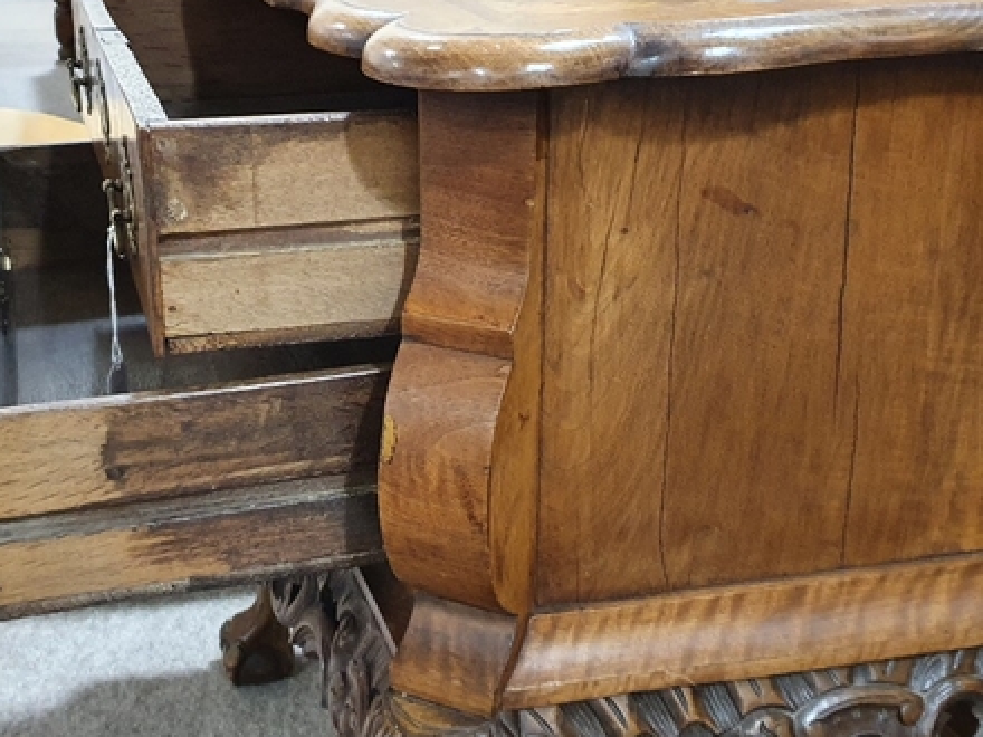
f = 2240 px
Operator: How wide is the ball and claw foot near 258,644, so I know how far to open the claw?
Robot: 10 cm
Operator: Let me know the depth of the carved scrollwork near 338,644.
Robot: 188 cm
Operator: What's the range from the camera to the wood grain panel near 695,331?
Robot: 159 cm
Operator: how far away is the drawer side panel near 170,443 from the camera in this shot
Robot: 166 cm
